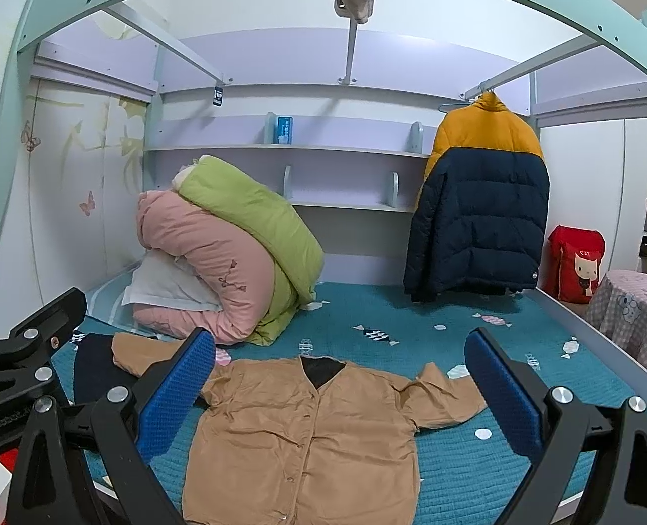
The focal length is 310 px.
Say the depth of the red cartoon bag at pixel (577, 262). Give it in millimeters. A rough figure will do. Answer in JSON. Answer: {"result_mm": 1266}
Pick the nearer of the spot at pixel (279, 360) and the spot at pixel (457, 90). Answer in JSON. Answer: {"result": "spot at pixel (279, 360)"}
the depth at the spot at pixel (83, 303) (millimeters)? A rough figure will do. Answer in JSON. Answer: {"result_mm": 124}
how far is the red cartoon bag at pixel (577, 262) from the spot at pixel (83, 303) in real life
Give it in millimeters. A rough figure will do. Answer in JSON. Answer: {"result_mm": 1881}
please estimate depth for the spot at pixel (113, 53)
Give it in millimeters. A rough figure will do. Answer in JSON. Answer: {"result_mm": 816}
